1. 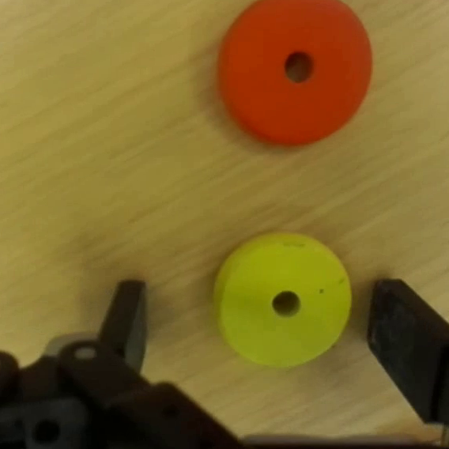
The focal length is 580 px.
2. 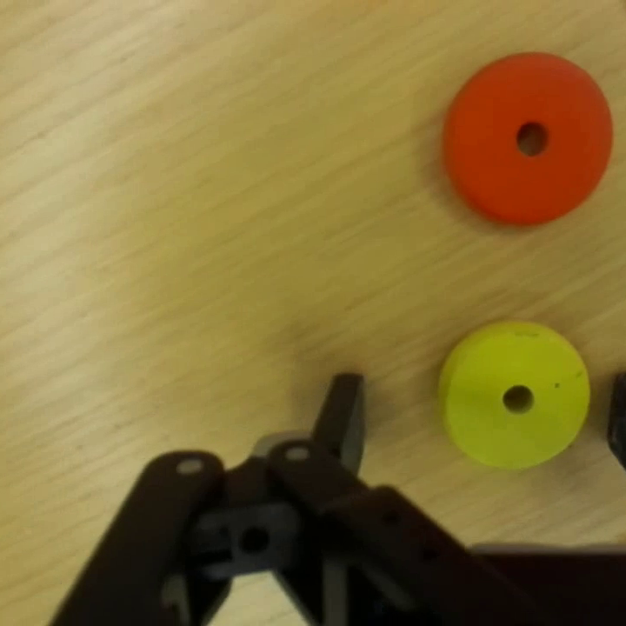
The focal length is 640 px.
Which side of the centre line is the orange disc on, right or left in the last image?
Right.
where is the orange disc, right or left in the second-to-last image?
Right.
